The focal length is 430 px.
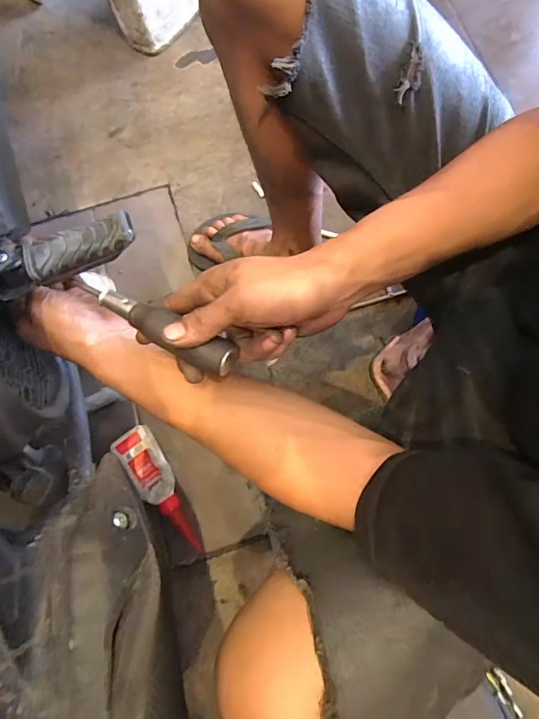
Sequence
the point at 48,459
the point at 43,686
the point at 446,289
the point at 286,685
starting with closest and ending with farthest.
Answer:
the point at 286,685 < the point at 43,686 < the point at 446,289 < the point at 48,459

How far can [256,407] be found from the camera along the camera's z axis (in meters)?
0.331

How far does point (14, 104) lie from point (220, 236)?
0.581m

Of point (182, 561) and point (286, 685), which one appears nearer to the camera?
point (286, 685)

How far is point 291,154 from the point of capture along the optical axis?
0.403 meters

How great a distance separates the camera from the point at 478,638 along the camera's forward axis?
25.3 centimetres

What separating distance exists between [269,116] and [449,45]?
15.4cm

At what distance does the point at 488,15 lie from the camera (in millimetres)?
754

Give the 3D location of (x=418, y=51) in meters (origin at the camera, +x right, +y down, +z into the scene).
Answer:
(0.110, -0.228, 0.280)

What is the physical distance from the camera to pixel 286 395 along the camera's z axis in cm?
34.9

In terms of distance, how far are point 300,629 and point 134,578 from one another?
5.35 inches

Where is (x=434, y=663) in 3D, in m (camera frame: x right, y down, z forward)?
(0.104, 0.183, 0.287)

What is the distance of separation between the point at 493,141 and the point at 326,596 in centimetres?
34.4

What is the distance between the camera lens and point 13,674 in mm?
328

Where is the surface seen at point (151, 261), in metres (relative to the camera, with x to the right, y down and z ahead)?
(-0.201, -0.177, 0.726)

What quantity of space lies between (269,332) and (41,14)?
102.9 cm

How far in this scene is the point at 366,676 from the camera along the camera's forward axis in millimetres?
284

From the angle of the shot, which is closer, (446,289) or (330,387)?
(446,289)

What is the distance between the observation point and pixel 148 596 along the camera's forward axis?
0.362 meters

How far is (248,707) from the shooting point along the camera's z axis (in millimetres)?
291

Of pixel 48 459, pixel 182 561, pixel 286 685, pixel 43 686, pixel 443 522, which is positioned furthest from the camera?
pixel 182 561

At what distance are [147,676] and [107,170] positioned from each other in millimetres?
739

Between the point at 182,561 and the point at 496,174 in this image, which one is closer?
the point at 496,174
